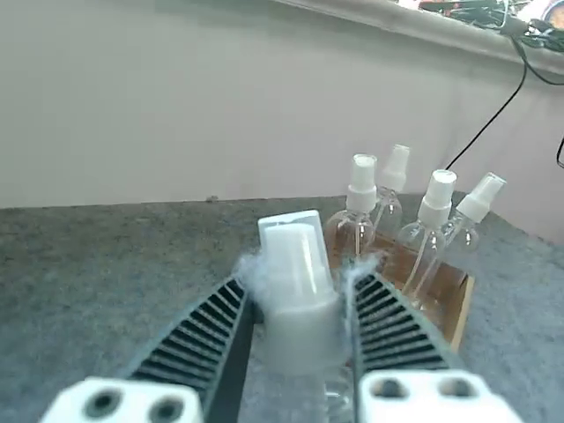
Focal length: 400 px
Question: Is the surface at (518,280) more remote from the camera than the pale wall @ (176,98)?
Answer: Yes

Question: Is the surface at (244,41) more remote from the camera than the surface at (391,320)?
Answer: Yes

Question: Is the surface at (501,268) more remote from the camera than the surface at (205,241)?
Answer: Yes

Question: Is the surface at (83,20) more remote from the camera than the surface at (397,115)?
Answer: No

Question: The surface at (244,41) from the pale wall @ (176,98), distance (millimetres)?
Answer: Approx. 107 mm

